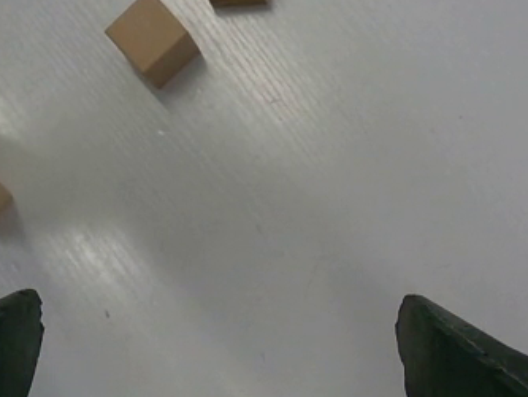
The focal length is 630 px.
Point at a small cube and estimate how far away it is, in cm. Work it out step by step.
Pixel: (154, 42)
Edge pixels: (126, 11), (179, 70)
Apparent span = √((179 - 126)² + (70 - 11)²) = 79 px
Actual span ≈ 3.8 cm
Depth = focal length · actual span / apparent span = 630 · 3.8 / 79 = 30.3 cm
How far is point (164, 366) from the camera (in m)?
0.318
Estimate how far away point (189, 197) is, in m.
0.319
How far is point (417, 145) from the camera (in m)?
0.304
